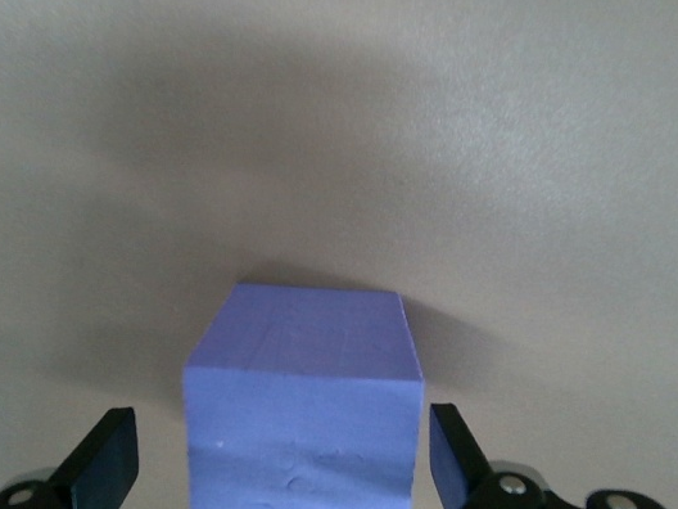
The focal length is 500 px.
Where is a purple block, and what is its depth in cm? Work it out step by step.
Location: (303, 378)
Opposite edges: (186, 411), (420, 411)
Size in the image = 420 - 186 = 234 px
True size ≈ 6.1 cm
Distance from the camera = focal length * true size / size in the image = 500 * 6.1 / 234 = 13.0 cm
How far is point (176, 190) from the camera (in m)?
0.171
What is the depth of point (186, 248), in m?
0.177
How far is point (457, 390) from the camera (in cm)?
18.5
